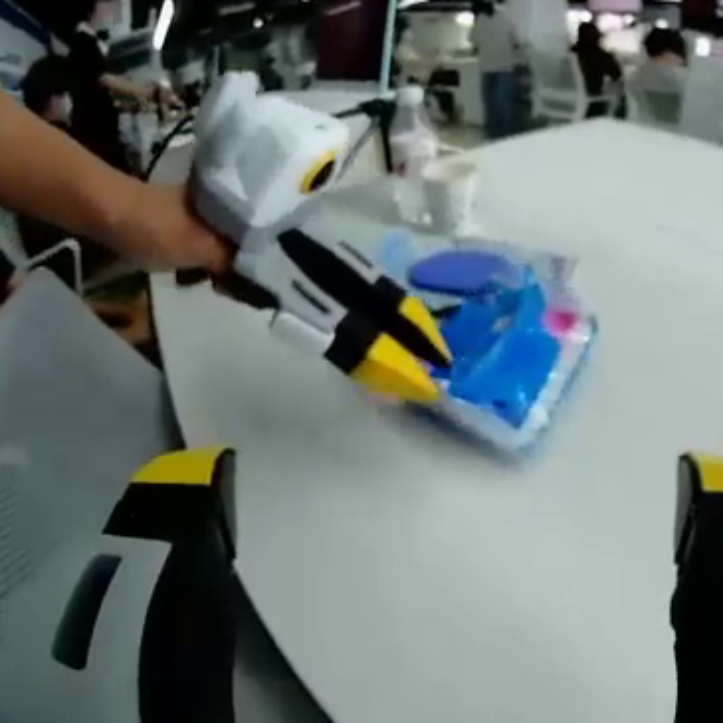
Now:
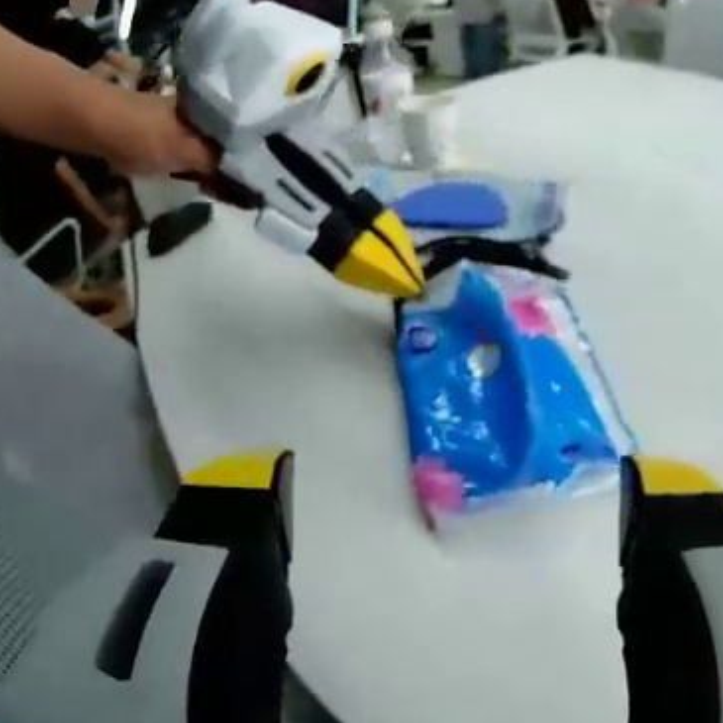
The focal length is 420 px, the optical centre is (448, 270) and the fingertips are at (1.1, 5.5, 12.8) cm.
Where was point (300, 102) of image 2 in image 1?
[314, 197]
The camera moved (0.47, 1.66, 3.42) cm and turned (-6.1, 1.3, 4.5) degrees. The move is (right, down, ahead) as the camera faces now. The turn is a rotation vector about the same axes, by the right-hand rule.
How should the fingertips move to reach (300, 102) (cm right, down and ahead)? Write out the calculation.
Same point in image 1: (314, 197)
Lens distortion: too large to triangulate
Estimated depth ≈ 20.3 cm
Right of the camera ≈ -8.0 cm
Down from the camera ≈ -9.1 cm
From the fingertips = (right, down, depth) - fingertips = (-8.0, -9.1, 20.3) - (1.1, 5.5, 12.8) = (-9.1, -14.6, 7.5) cm
If I closed now, would that point be between the fingertips? no
